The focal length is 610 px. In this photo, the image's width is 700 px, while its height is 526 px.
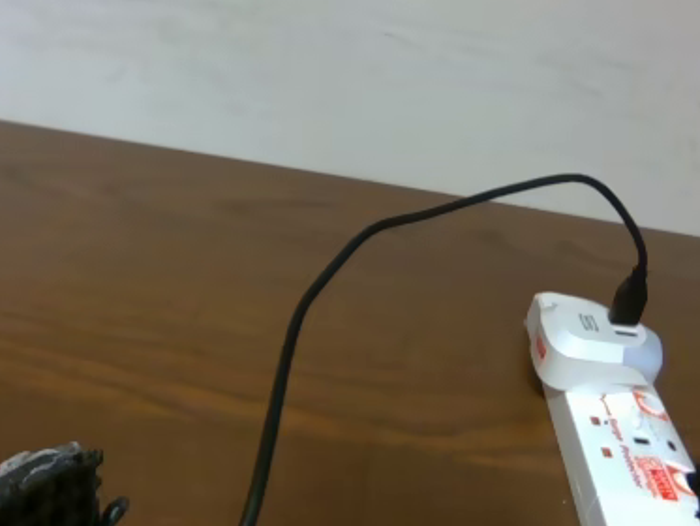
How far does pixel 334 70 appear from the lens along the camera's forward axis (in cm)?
57.5

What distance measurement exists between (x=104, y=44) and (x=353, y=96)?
0.238m

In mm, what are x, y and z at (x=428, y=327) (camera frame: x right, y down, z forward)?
(54, 44, 411)

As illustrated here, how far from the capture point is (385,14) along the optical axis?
54.6 centimetres

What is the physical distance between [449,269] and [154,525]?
291mm

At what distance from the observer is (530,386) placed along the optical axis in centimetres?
37.1

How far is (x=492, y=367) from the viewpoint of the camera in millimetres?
381

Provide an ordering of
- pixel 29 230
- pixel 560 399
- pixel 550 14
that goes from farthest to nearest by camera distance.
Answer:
1. pixel 550 14
2. pixel 29 230
3. pixel 560 399

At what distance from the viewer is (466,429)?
0.333 meters

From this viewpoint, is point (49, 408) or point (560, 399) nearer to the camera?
point (49, 408)

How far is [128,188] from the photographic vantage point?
1.785ft

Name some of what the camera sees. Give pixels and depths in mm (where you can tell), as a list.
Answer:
- white wall (393, 53): 561 mm
- cable (280, 391)
- socket (629, 476): 286 mm

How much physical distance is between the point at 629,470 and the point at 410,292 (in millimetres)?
201

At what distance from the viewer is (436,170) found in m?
0.613

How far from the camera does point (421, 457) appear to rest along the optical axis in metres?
0.313

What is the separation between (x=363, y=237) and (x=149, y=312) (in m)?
0.188

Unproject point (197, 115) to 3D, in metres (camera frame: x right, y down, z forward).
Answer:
(-0.148, -0.144, 0.609)

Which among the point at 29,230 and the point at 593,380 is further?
the point at 29,230
